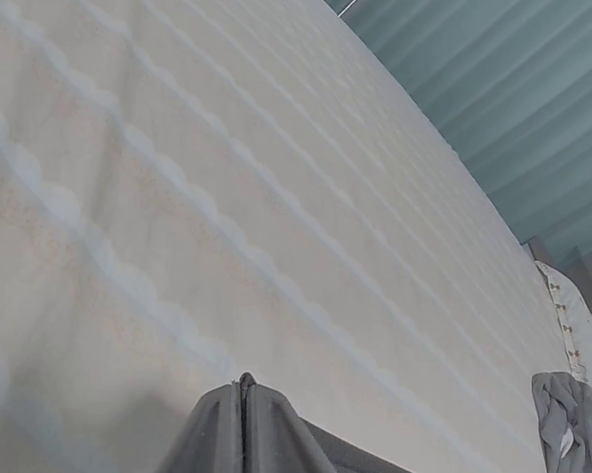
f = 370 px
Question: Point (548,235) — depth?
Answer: About 167.3 centimeters.

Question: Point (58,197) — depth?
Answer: About 15.8 centimeters.

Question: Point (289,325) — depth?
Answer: About 24.0 centimeters.

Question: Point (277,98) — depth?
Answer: About 39.3 centimeters.

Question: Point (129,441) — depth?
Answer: About 13.6 centimeters.

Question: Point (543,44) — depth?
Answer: About 119.9 centimeters.

